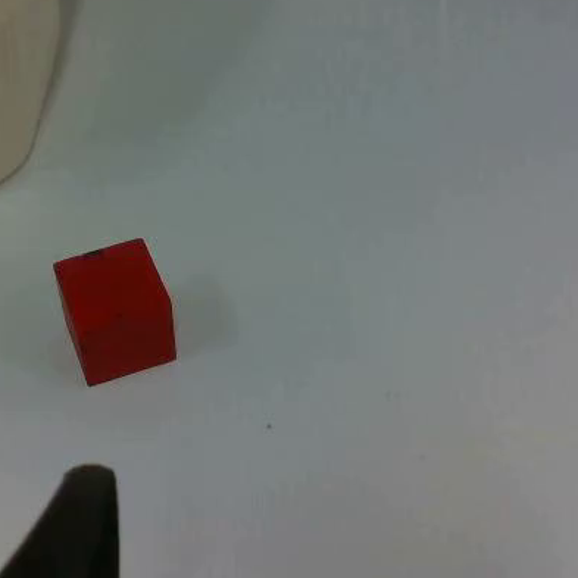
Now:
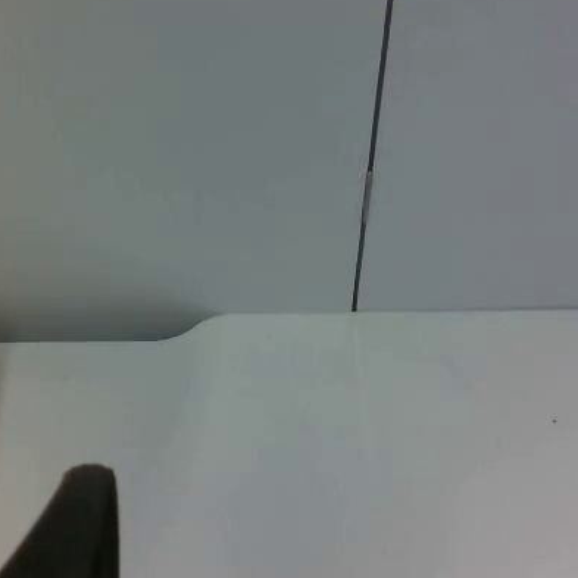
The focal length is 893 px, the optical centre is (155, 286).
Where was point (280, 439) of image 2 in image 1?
[353, 48]
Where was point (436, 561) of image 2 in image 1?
[498, 139]
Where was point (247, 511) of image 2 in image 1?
[314, 97]
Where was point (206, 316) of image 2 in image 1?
out of view
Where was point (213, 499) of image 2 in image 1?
[281, 87]
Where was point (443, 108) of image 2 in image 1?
out of view
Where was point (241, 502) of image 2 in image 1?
[309, 90]
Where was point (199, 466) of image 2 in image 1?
[269, 64]
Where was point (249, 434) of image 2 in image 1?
[322, 43]
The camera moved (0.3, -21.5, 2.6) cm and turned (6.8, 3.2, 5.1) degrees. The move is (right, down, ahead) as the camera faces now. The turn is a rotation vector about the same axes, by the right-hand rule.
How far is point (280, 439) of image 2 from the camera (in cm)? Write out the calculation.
Same point in image 1: (353, 48)
Lens distortion: small
With the camera's turn undone = (353, 48) rotated by (-6.8, -3.2, -5.1) degrees = (281, 146)
Parallax in y = 146 - 439 = -293 px
Pixels from centre = 146 - 286 = -140 px
Depth = (focal length * move down - pixels from centre * move ahead) / parallax = (893 * (-21.5) - (-140) * 2.6) / (-293) = (-19199.5 - (-364)) / (-293) = -18835.5 / (-293) = 64.3 cm
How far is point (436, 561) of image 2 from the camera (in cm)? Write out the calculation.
Same point in image 1: (498, 139)
Lens distortion: small
With the camera's turn undone = (498, 139) rotated by (-6.8, -3.2, -5.1) degrees = (428, 221)
Parallax in y = 221 - 561 = -340 px
Pixels from centre = 221 - 286 = -65 px
Depth = (focal length * move down - pixels from centre * move ahead) / parallax = (893 * (-21.5) - (-65) * 2.6) / (-340) = (-19199.5 - (-169)) / (-340) = -19030.5 / (-340) = 56.0 cm
